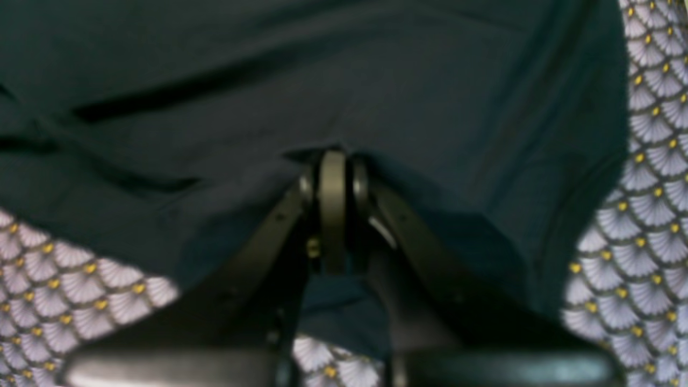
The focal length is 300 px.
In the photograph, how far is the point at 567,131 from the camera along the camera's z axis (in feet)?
0.786

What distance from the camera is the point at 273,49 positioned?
9.51 inches

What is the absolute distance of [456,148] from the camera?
0.233 m

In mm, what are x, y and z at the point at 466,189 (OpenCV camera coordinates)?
(89, -3, 215)

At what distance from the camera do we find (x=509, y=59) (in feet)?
0.799

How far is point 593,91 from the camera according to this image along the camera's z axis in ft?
0.804

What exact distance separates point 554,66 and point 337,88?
0.183 metres

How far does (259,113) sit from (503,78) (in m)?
0.202

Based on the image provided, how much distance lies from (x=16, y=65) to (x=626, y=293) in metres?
0.510

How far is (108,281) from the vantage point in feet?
0.704

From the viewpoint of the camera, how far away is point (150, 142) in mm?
235

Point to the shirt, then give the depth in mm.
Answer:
(377,80), 248 mm

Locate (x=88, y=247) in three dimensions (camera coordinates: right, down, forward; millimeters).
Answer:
(-190, 40, 217)

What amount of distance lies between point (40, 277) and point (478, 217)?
0.320 metres

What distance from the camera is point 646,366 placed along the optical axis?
20.2 centimetres
